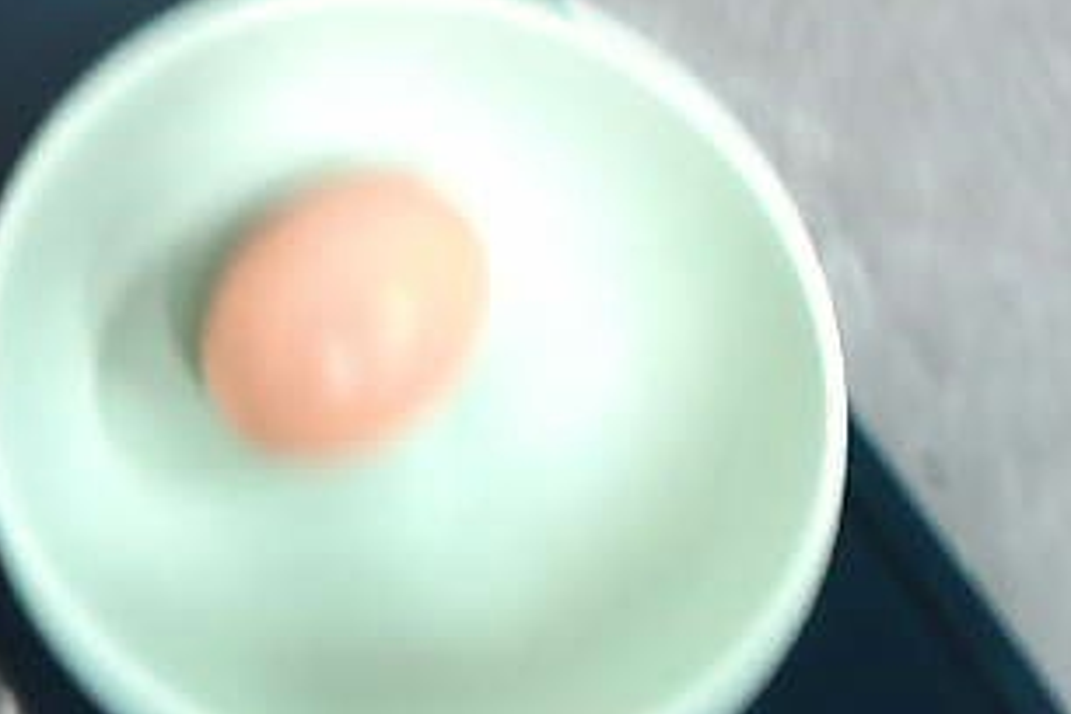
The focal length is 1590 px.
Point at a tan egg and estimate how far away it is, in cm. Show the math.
Pixel: (348, 299)
Endpoints: (233, 426), (451, 208)
Size in the image = √((451 - 233)² + (426 - 208)²) = 308 px
Actual size ≈ 5.6 cm
Depth = focal length × actual size / size in the image = 1590 × 5.6 / 308 = 28.9 cm
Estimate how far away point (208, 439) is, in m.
0.290
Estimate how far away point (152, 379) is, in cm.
28.4
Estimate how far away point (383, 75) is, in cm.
27.8
